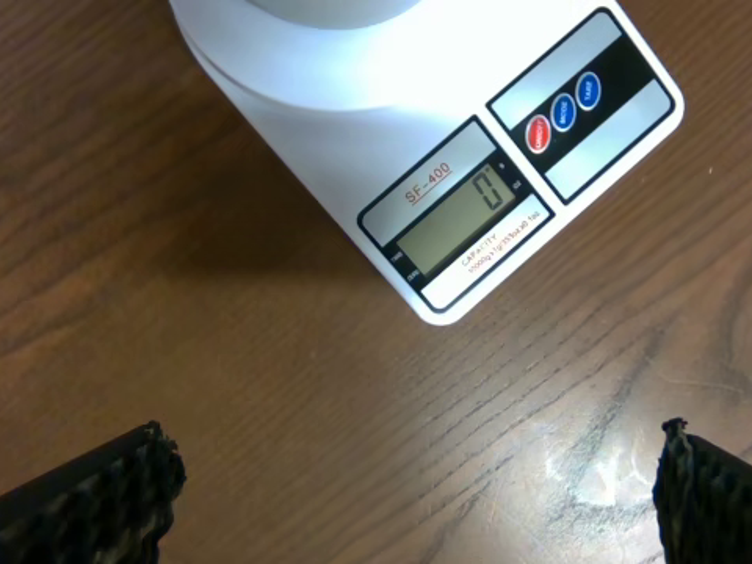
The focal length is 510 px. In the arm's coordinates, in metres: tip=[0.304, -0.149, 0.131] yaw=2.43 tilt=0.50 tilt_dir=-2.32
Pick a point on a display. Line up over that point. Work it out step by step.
Display: at (472, 206)
Spot straight below the gripper: (413, 368)
Error right in the picture ≈ 0.024 m
Error up in the picture ≈ 0.072 m
Picture right, in the arm's axes = (cos(yaw), sin(yaw)) = (cos(2.43), sin(2.43)) = (-0.757, 0.653)
Picture up, in the arm's axes = (-sin(yaw), cos(yaw)) = (-0.653, -0.757)
Move = error right · picture right + error up · picture up = 0.024 · (-0.757, 0.653) + 0.072 · (-0.653, -0.757) = (-0.065, -0.039) m
Goal = tip + move = (0.304, -0.149) + (-0.065, -0.039) = (0.239, -0.188) m
Length of the move = √((-0.065)² + (-0.039)²) = 0.076 m
Lined up already (within 0.02 m)? 0.076 ≥ 0.02, so no
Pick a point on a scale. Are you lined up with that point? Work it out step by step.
Scale: at (458, 115)
Spot straight below the gripper: (413, 368)
Error right in the picture ≈ 0.017 m
Error up in the picture ≈ 0.109 m
Picture right, in the arm's axes = (cos(yaw), sin(yaw)) = (cos(2.43), sin(2.43)) = (-0.757, 0.653)
Picture up, in the arm's axes = (-sin(yaw), cos(yaw)) = (-0.653, -0.757)
Move = error right · picture right + error up · picture up = 0.017 · (-0.757, 0.653) + 0.109 · (-0.653, -0.757) = (-0.084, -0.071) m
Goal = tip + move = (0.304, -0.149) + (-0.084, -0.071) = (0.220, -0.220) m
Length of the move = √((-0.084)² + (-0.071)²) = 0.110 m
Lined up (within 0.02 m)? 0.110 ≥ 0.02, so no
